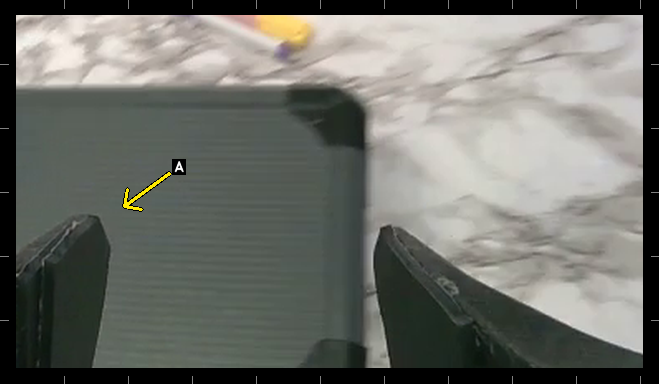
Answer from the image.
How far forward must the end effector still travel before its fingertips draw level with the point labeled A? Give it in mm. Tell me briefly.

Estimated 148 mm.

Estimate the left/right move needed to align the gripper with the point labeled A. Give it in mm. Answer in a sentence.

I'd say 74 mm left.

